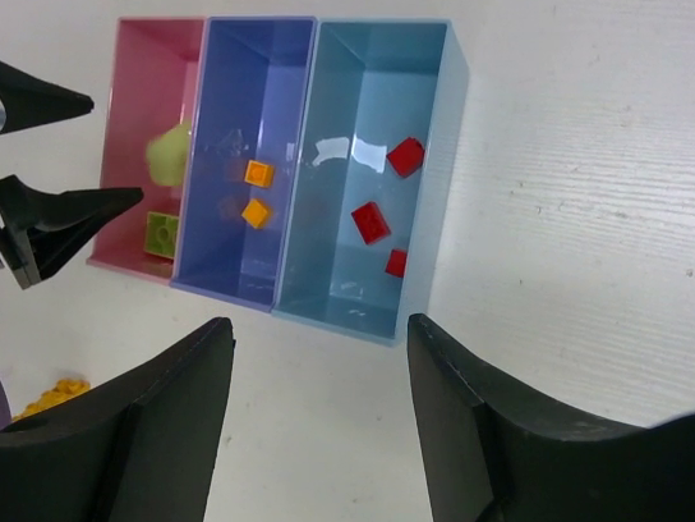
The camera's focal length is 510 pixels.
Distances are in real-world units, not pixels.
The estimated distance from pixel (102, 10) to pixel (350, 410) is 15 inches.
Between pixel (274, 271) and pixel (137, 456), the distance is 11 inches.
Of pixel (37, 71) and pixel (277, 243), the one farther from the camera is pixel (37, 71).
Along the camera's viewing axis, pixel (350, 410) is 14 inches out.
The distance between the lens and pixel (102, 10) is 17 inches.
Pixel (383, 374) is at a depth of 13 inches.
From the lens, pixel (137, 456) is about 3 inches away.
